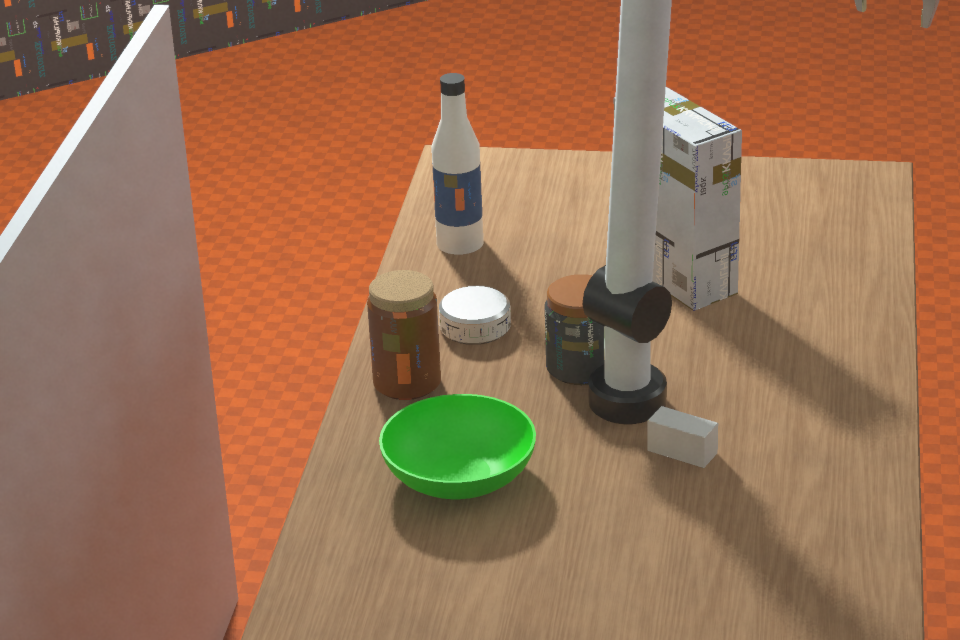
**Question:** Quick check: how far is the jar located at column 571, row 332 from the box located at column 682, row 436? In m, please. Round it.
**Answer:** roughly 0.2m

**Question:** If you measured straight from the bowl located at column 457, row 445 to the spot at column 802, row 29 with a ruler, what would you get? In m, please. Round it.
**Answer:** roughly 3.1m

**Question:** Compute the depth of the box located at column 682, row 436 in camera coordinates. In m, please. Round it.
**Answer:** roughly 2.4m

**Question:** Depth estimate for the bottle located at column 456, row 173, please. In m, please. Round it.
**Answer:** roughly 2.8m

